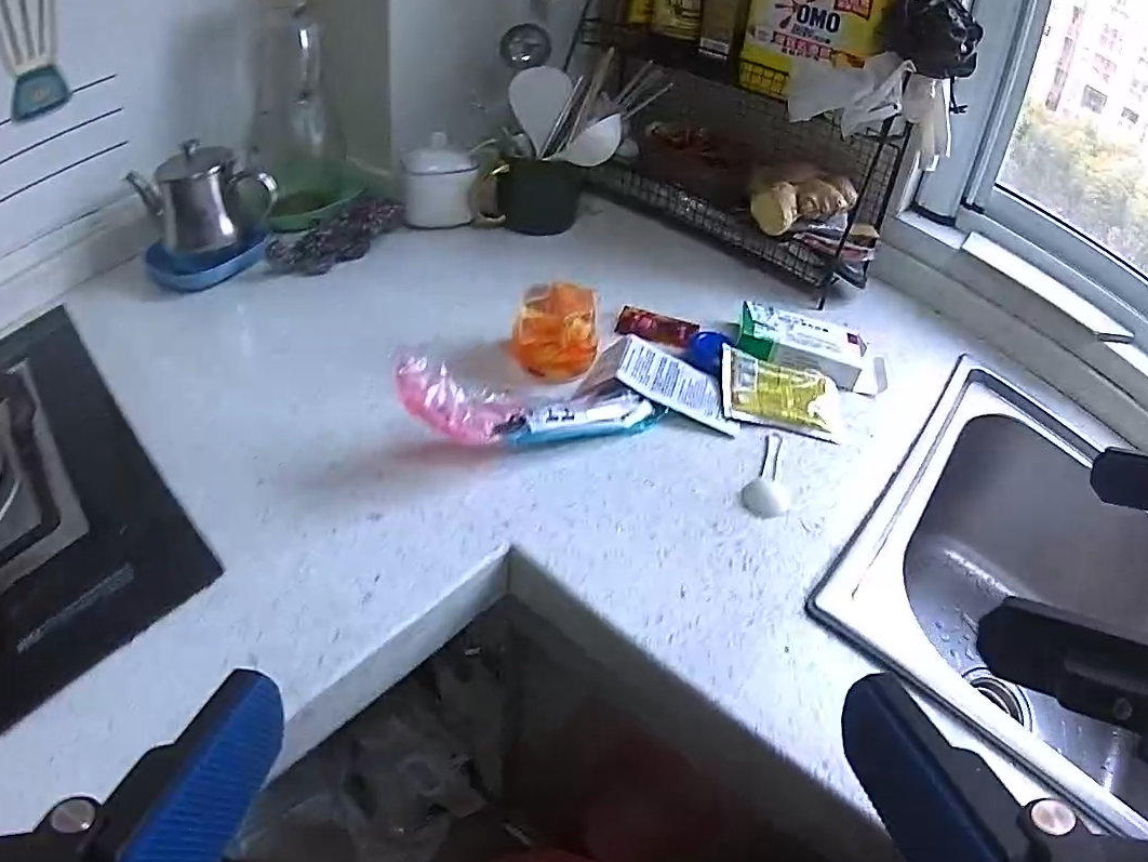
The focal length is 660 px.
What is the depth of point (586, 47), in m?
0.663
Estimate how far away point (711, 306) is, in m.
0.582
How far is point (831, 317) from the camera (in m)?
0.595
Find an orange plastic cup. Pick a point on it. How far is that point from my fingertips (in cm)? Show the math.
Where the fingertips would meet: at (554, 650), depth ≈ 13.1 cm
Orange plastic cup: at (556, 321), depth ≈ 44.3 cm
Forward = object depth − fingertip depth = 44.3 − 13.1 = 31.2 cm
Right of the fingertips ≈ 0.1 cm
Down from the fingertips ≈ -14.2 cm
Total distance = √(forward² + right² + down²) = √(31.2² + 0.1² + (-14.2)²) = 34.3 cm
